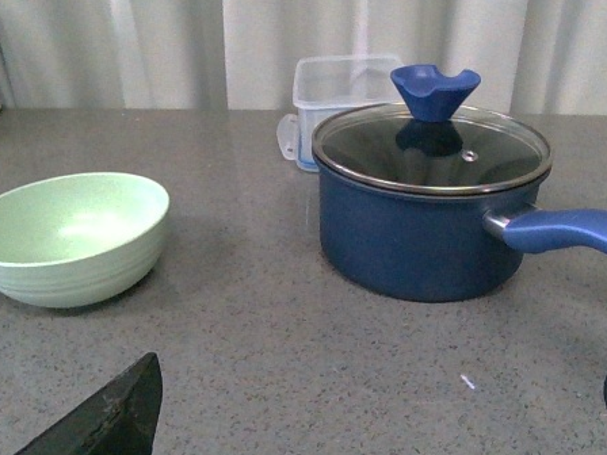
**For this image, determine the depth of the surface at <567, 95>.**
Approx. 729 mm

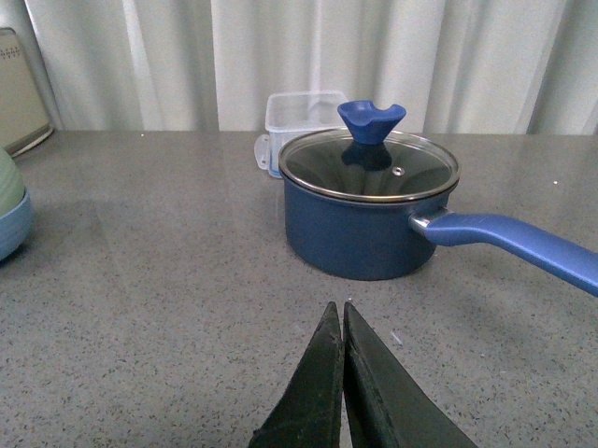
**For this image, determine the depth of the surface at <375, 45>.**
Approx. 647 mm

